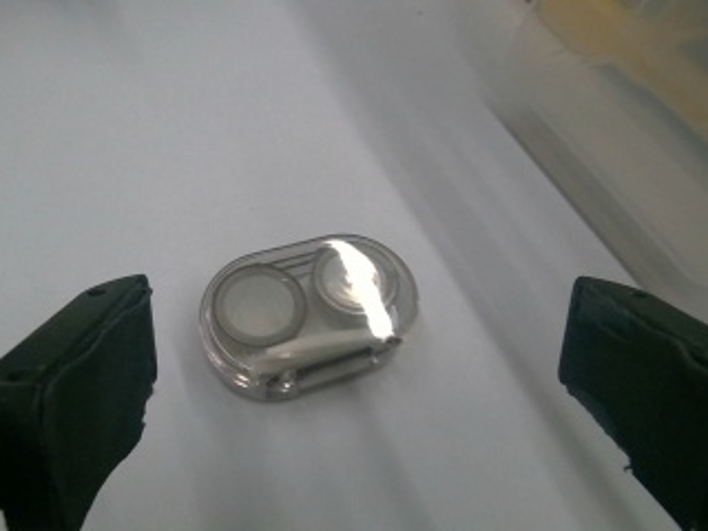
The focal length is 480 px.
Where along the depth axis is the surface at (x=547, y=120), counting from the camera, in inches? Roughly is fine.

9in.

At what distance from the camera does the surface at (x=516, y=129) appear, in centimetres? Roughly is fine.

22cm.

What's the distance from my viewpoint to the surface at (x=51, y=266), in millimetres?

145mm.

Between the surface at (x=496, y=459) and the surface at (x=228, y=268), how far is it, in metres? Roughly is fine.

0.10m.

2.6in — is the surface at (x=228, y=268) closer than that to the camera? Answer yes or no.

No.

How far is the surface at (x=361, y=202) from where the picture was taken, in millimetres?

180mm.

